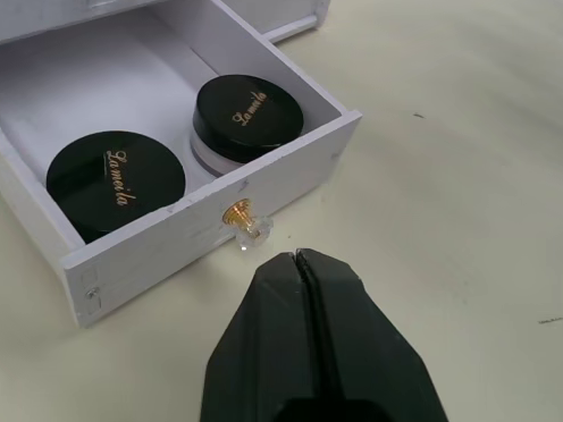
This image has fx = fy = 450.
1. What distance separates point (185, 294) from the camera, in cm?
That's 19.1 cm.
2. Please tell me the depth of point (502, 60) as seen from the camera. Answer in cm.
Roughly 38.3 cm.
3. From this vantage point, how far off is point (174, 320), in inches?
It's roughly 7.2 in from the lens.
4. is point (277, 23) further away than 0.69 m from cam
No
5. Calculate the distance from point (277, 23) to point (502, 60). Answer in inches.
Around 8.0 in, point to point.
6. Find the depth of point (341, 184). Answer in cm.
Its depth is about 25.1 cm.
